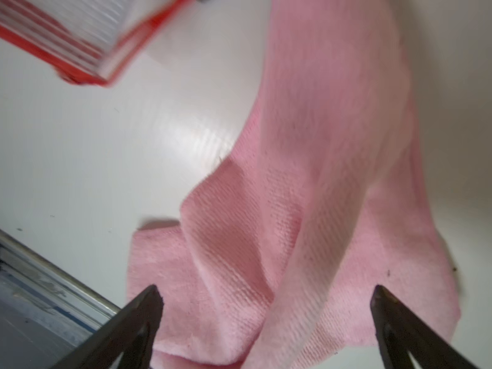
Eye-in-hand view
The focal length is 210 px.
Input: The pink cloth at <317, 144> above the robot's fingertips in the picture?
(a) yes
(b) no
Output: a
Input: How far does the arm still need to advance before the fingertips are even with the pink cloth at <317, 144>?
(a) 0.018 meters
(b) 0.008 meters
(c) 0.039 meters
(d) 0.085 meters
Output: c
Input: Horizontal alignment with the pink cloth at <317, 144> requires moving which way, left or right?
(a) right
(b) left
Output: a
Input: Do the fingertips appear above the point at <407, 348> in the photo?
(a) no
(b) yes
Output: b
